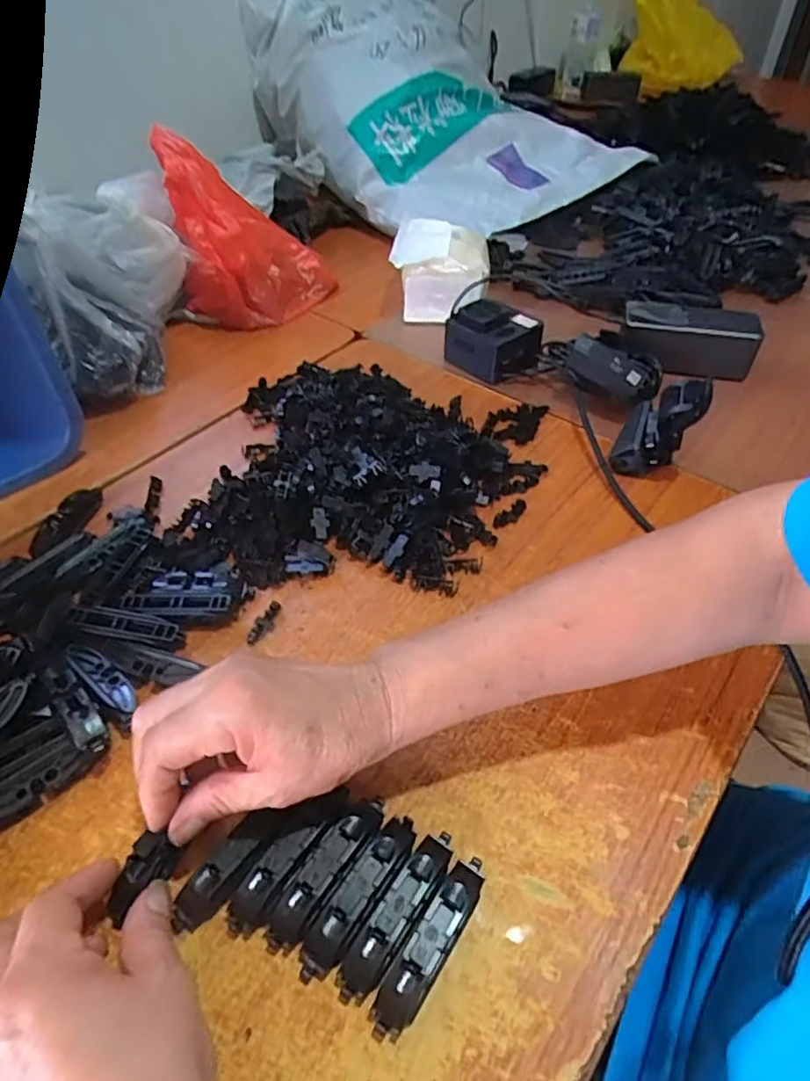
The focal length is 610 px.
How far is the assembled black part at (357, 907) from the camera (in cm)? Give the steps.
Opposite edges: (407, 818), (305, 973)
Physical span ≈ 9.2 cm
Span in the image = sqrt((407 - 305)^2 + (973 - 818)^2) = 186 px
Depth = focal length * physical span / span in the image = 610 * 9.2 / 186 = 30.2 cm
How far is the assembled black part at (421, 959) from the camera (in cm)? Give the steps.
Opposite edges: (475, 858), (381, 1033)
Physical span ≈ 9.4 cm
Span in the image = sqrt((475 - 381)^2 + (1033 - 858)^2) = 199 px
Depth = focal length * physical span / span in the image = 610 * 9.4 / 199 = 28.8 cm
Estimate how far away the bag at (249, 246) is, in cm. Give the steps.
Opposite edges: (149, 131), (333, 293)
Physical span ≈ 27.6 cm
Span in the image = sqrt((333 - 149)^2 + (293 - 131)^2) = 245 px
Depth = focal length * physical span / span in the image = 610 * 27.6 / 245 = 68.7 cm
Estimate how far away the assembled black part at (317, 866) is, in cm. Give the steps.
Opposite edges: (370, 803), (271, 943)
Physical span ≈ 8.7 cm
Span in the image = sqrt((370 - 271)^2 + (943 - 803)^2) = 171 px
Depth = focal length * physical span / span in the image = 610 * 8.7 / 171 = 31.0 cm
